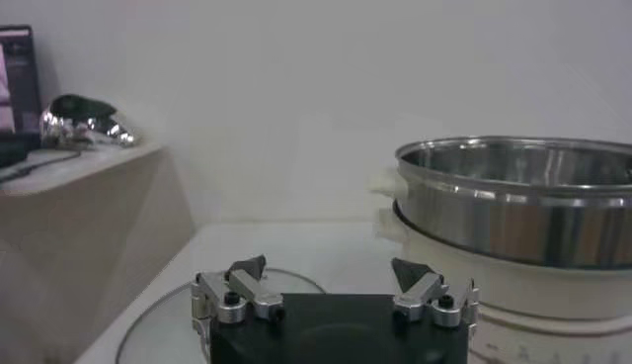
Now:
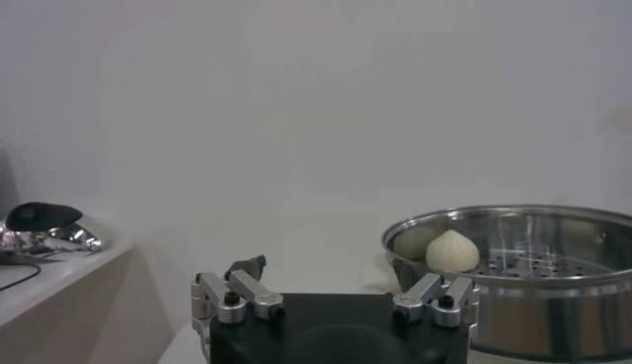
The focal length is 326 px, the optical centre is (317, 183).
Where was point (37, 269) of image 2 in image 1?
[77, 153]
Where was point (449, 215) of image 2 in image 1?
[470, 142]
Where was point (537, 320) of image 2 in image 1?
[537, 227]
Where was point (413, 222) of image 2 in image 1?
[431, 144]
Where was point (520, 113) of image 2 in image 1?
[574, 47]
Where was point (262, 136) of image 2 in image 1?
[292, 48]
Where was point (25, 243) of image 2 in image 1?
[68, 132]
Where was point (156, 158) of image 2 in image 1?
[186, 62]
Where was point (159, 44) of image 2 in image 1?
out of view
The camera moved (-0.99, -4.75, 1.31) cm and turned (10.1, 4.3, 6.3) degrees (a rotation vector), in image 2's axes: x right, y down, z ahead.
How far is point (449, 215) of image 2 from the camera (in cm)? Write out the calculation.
Same point in image 1: (470, 142)
Lens distortion: small
Corrected for the turn = (470, 142) rotated by (-10.1, -4.3, -6.3) degrees = (438, 185)
Disparity in y = 185 - 215 = -30 px
Pixels from centre = 185 - 183 = 2 px
Depth = (focal length × move down - pixels from centre × move ahead) / disparity = (326 × (-4.75) - 2 × 1.31) / (-30) = (-1548.5 - 2.62) / (-30) = -1551.12 / (-30) = 51.7 cm
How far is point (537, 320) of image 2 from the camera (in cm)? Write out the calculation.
Same point in image 1: (537, 227)
Lens distortion: small
Corrected for the turn = (537, 227) rotated by (-10.1, -4.3, -6.3) degrees = (516, 261)
Disparity in y = 261 - 320 = -59 px
Pixels from centre = 261 - 183 = 78 px
Depth = (focal length × move down - pixels from centre × move ahead) / disparity = (326 × (-4.75) - 78 × 1.31) / (-59) = (-1548.5 - 102.18) / (-59) = -1650.68 / (-59) = 28.0 cm
